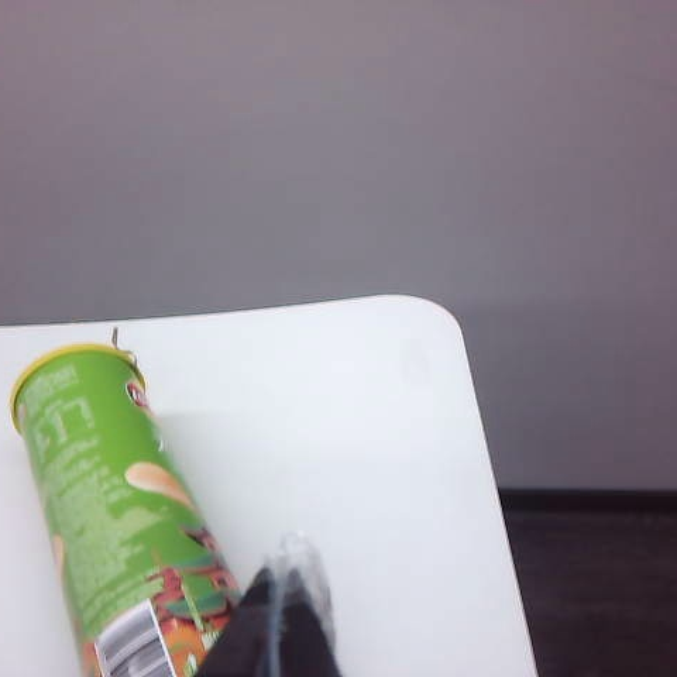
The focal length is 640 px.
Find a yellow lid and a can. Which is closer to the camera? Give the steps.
Yellow lid: pixel (124, 356), depth ~ 35.9 cm
Can: pixel (148, 586), depth ~ 24.0 cm
Comparison: 24.0 < 35.9
Closer: can
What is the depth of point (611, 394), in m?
0.960
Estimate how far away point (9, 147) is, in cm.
75.3
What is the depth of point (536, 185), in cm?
75.2
